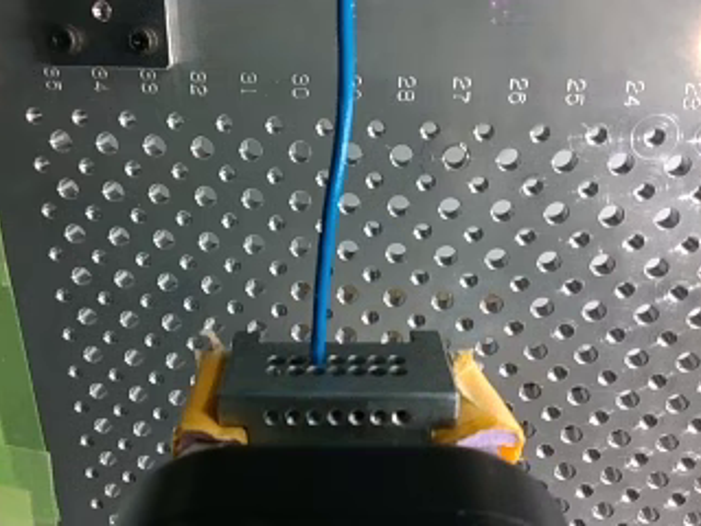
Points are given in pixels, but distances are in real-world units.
[INFO] distance from pixel (469, 174) to pixel (115, 325): 172 mm
[INFO] depth order pixel (691, 31) vs pixel (115, 325) - farther: pixel (115, 325)
[INFO] camera-to-pixel (599, 145) distance: 248 mm
[INFO] pixel (469, 174) depth estimate: 257 mm
[INFO] camera depth of pixel (566, 248): 264 mm
[INFO] distance pixel (303, 218) to pixel (691, 31): 153 mm
[INFO] estimated 3D distance, pixel (599, 145) to pixel (566, 248): 41 mm
[INFO] pixel (9, 397) distance to camera: 322 mm
